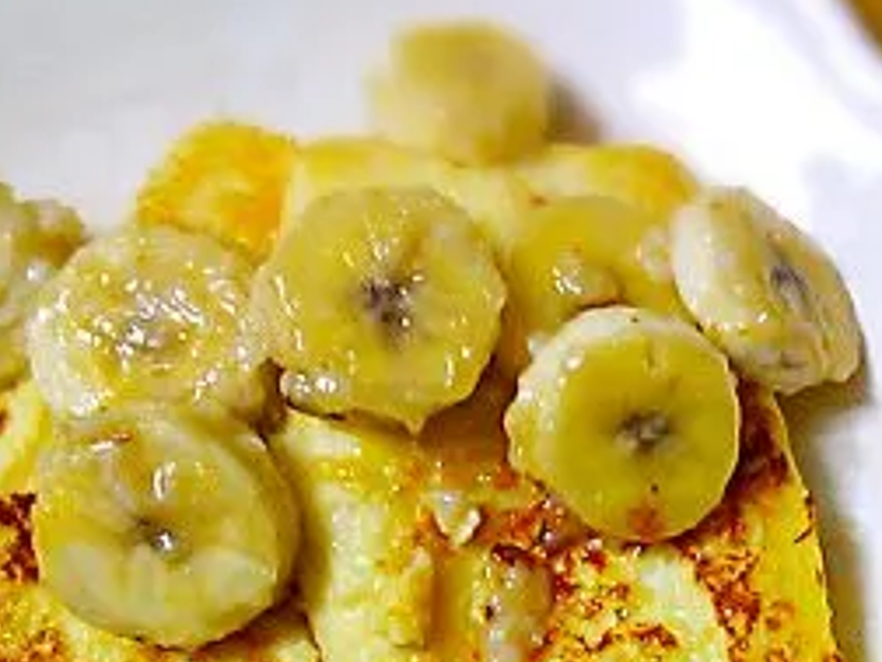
1. In this picture, how far from the camera is the sliced banana near x=162, y=523? A rough figure will do. Don't use digits.
fifteen inches
2. So how far away from us is the spot at pixel x=596, y=309 in this picture? A rough figure will do. Don't use digits.
sixteen inches
3. What distance is the spot at pixel x=96, y=478 from the camera at? A rough figure will do. Don't use digits.
fifteen inches
4. Can you estimate how far the spot at pixel x=26, y=551 is from the sliced banana near x=162, y=523? A rough figure will do. Don't use digits.
one inch
5. Please report the distance between the lens and the spot at pixel x=26, y=551. A rough figure will do. Don't use digits.
sixteen inches
6. The spot at pixel x=439, y=225 — depth? A rough figure will do. Don't use digits.
fifteen inches
